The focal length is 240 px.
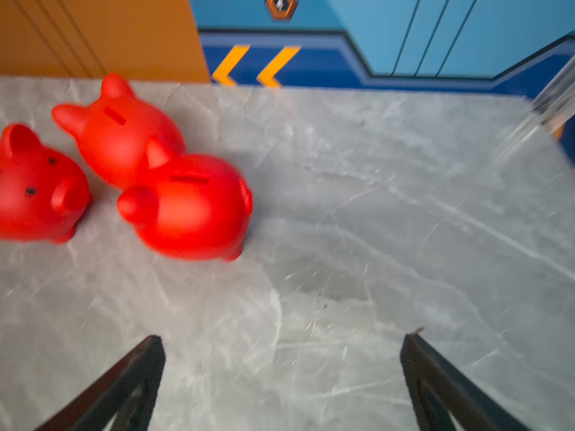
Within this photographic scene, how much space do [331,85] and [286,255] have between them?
31.2 cm

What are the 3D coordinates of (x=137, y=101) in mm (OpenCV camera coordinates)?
(-169, -120, 265)

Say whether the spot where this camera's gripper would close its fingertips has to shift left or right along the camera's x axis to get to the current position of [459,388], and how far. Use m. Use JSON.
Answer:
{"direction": "right", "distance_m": 0.049}

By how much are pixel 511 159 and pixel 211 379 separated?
0.46 m

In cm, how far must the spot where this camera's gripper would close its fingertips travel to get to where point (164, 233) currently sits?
15.3

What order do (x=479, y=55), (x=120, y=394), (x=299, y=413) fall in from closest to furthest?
(x=120, y=394)
(x=299, y=413)
(x=479, y=55)

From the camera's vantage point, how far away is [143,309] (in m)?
0.26

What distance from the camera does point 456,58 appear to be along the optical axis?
0.38 m

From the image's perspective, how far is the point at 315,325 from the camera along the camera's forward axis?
0.25 metres

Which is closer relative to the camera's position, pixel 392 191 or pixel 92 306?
pixel 92 306

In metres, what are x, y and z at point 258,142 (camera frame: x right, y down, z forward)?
(-0.044, -0.103, 0.362)

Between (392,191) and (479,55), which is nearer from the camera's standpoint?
(392,191)

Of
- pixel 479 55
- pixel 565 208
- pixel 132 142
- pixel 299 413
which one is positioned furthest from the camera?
pixel 479 55

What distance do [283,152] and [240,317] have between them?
0.705 ft

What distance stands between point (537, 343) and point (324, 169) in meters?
0.28

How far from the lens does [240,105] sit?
0.40 metres

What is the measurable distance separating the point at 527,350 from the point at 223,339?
292 millimetres

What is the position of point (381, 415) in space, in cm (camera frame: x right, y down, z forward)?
(8.2, 16.1, 21.5)

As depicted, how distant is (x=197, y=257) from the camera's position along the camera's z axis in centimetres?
22.6

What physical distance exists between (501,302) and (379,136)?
23.8cm

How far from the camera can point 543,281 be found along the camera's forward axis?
266 mm

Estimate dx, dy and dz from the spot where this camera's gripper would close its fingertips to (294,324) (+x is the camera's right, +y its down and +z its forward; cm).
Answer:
(0.8, 5.4, 15.2)

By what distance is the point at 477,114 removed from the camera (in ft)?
1.26

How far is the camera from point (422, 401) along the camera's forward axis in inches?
3.38

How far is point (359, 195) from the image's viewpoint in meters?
0.32

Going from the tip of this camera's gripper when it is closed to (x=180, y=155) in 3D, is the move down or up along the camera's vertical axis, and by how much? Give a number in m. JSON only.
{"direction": "up", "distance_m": 0.101}

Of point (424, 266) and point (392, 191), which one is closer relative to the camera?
point (424, 266)
